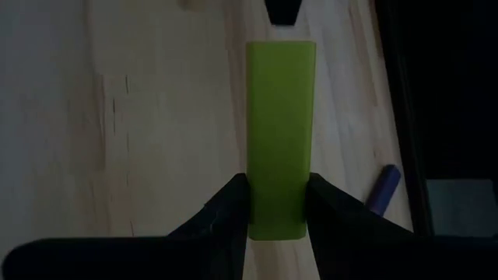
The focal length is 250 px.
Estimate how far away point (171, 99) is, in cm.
21.4
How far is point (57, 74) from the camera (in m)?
0.175
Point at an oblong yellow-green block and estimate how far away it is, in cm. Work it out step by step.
Location: (281, 61)
Edges: (281, 41), (281, 239)
Span in the image = 239 − 41 = 198 px
True span ≈ 7.3 cm
Depth = focal length × true span ÷ span in the image = 250 × 7.3 ÷ 198 = 9.2 cm
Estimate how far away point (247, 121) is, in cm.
9.2
